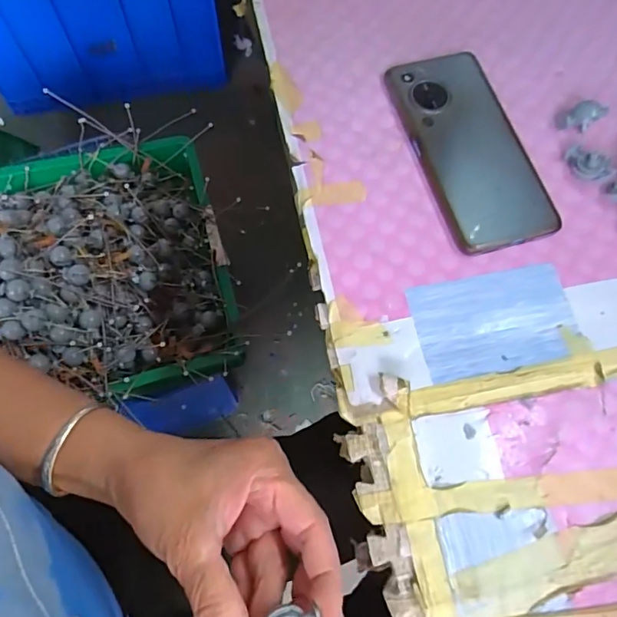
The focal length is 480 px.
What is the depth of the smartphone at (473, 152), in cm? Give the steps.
Edge pixels: (428, 59), (514, 245)
True size parallel to the image plane ≈ 15.4 cm
Size in pixels = √((514 - 428)² + (245 - 59)²) = 205 px
Depth = focal length × true size / size in pixels = 480 × 15.4 / 205 = 36.1 cm
